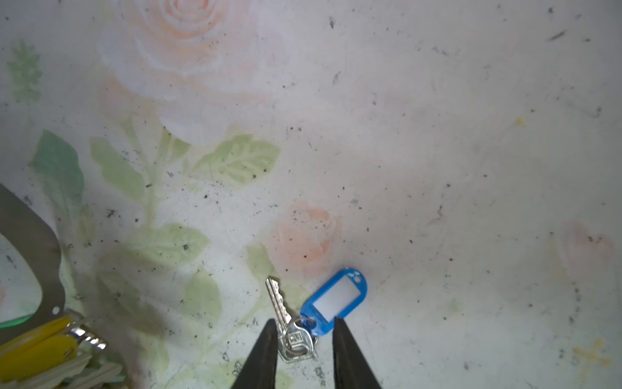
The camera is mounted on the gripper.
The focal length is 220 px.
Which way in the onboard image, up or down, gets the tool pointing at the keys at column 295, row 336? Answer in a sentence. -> To face the keys at column 295, row 336 head-on, the arm should shift in its camera frame down.
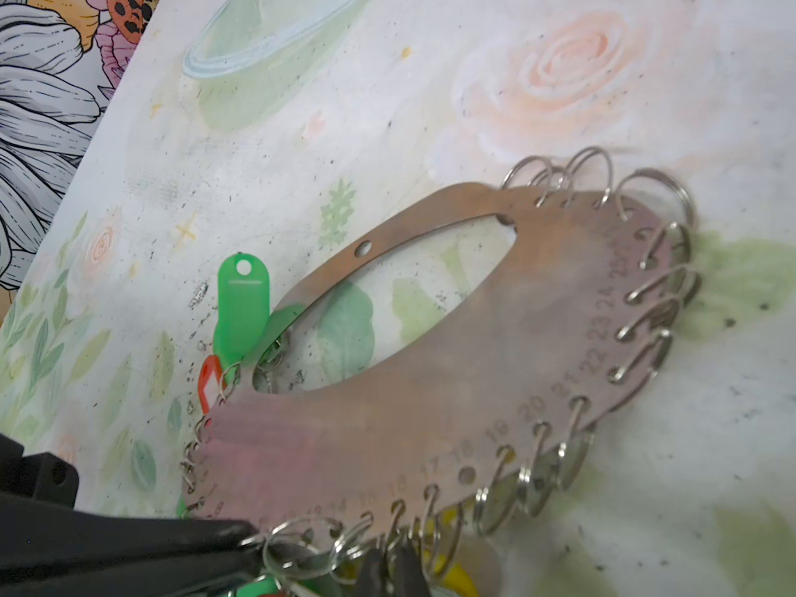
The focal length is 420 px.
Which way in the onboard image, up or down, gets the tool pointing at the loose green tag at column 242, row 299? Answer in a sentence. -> To face the loose green tag at column 242, row 299 head-on, the arm should shift in its camera frame up.
